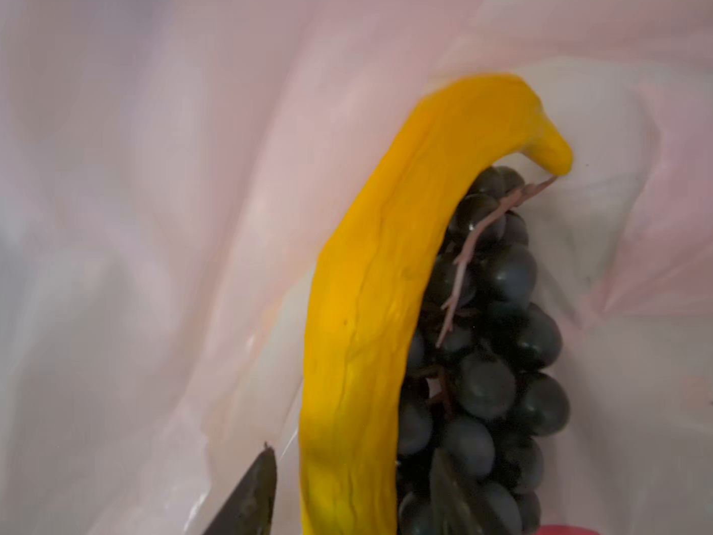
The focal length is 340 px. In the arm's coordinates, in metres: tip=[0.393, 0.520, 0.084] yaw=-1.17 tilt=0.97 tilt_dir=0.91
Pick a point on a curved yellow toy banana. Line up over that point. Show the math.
Curved yellow toy banana: at (354, 528)
Going straight down, the gripper lands at: (356, 465)
Offset right in the picture ≈ 0.004 m
Offset up in the picture ≈ -0.011 m
Picture right, in the arm's axes = (cos(yaw), sin(yaw)) = (cos(-1.17), sin(-1.17)) = (0.390, -0.921)
Picture up, in the arm's axes = (-sin(yaw), cos(yaw)) = (0.921, 0.390)
Move = offset right · picture right + offset up · picture up = 0.004 · (0.390, -0.921) + (-0.011) · (0.921, 0.390) = (-0.009, -0.008) m
Target = tip + move = (0.393, 0.520) + (-0.009, -0.008) = (0.384, 0.512) m
Distance to move = √((-0.009)² + (-0.008)²) = 0.012 m
Lined up before the move (within 0.02 m)? 0.012 < 0.02, so yes
